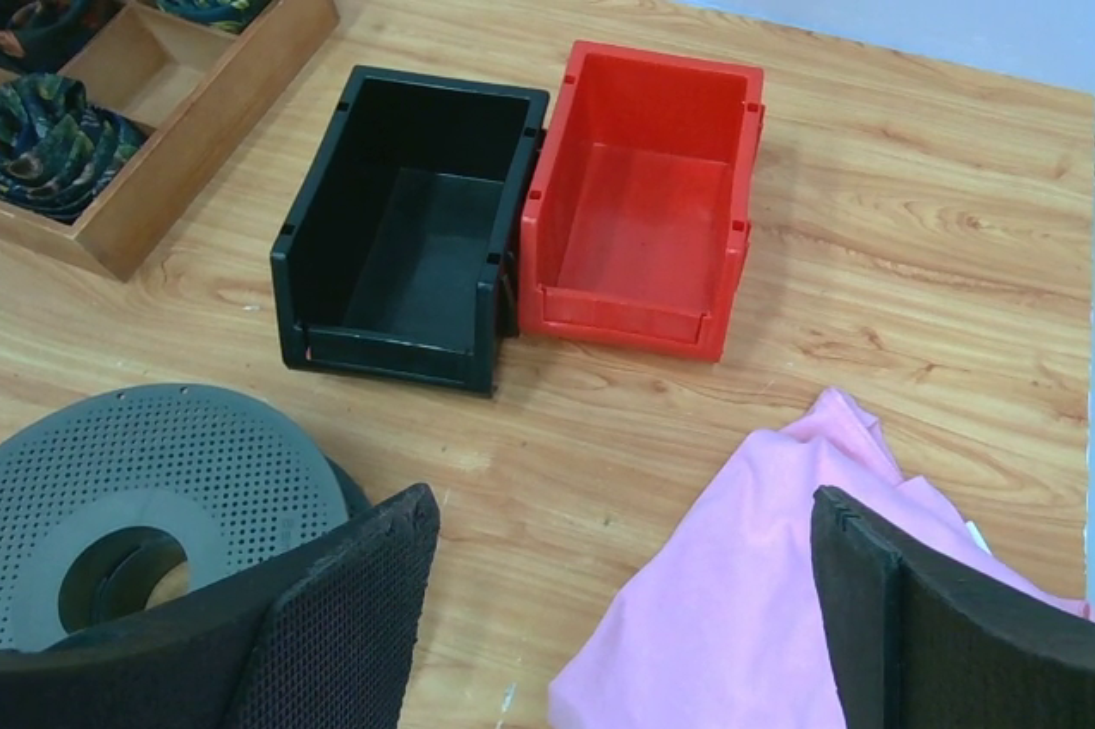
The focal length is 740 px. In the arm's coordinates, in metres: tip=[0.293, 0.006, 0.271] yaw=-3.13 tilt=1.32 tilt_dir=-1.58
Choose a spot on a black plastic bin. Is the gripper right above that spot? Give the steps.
Black plastic bin: pixel (396, 274)
Where the gripper would land: (614, 656)
Offset right in the image ≈ -0.144 m
Offset up in the image ≈ 0.235 m
Image right, in the arm's axes = (cos(yaw), sin(yaw)) = (cos(-3.13), sin(-3.13)) = (-1.000, -0.012)
Image up, in the arm's axes = (-sin(yaw), cos(yaw)) = (0.012, -1.000)
Move = offset right · image right + offset up · image up = -0.144 · (-1.000, -0.012) + 0.235 · (0.012, -1.000) = (0.147, -0.233) m
New position = tip + move = (0.293, 0.006) + (0.147, -0.233) = (0.440, -0.227) m
Distance to move = √(0.147² + (-0.233)²) = 0.275 m
Lined up (within 0.02 m)? 0.275 ≥ 0.02, so no
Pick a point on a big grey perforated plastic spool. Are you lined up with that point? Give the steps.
Big grey perforated plastic spool: pixel (177, 459)
Where the gripper would land: (614, 656)
Offset right in the image ≈ -0.210 m
Offset up in the image ≈ 0.082 m
Image right, in the arm's axes = (cos(yaw), sin(yaw)) = (cos(-3.13), sin(-3.13)) = (-1.000, -0.012)
Image up, in the arm's axes = (-sin(yaw), cos(yaw)) = (0.012, -1.000)
Move = offset right · image right + offset up · image up = -0.210 · (-1.000, -0.012) + 0.082 · (0.012, -1.000) = (0.211, -0.079) m
New position = tip + move = (0.293, 0.006) + (0.211, -0.079) = (0.504, -0.073) m
Distance to move = √(0.211² + (-0.079)²) = 0.225 m
Lined up (within 0.02 m)? 0.225 ≥ 0.02, so no
